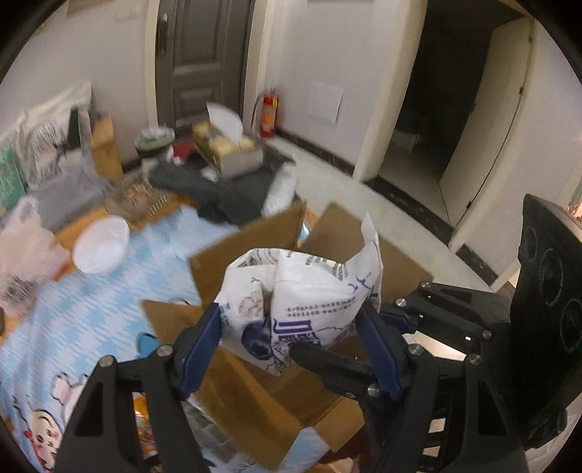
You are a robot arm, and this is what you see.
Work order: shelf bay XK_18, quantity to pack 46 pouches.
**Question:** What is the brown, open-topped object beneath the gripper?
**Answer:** It is an open cardboard box.

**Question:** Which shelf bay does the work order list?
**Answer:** The work order lists shelf bay XK_18.

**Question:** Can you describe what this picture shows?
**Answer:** A black gripper holds a shiny, crinkled package over an open cardboard box, beside a blue patterned covering with various items on it, in a room with a pale floor and doorways.

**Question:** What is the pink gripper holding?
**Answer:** The gripper is black, not pink, and it is holding a shiny silver and white package.

**Question:** Check if the fire extinguisher at (269, 114) is closer to camera than the spot at (99, 245).
**Answer:** Nope.

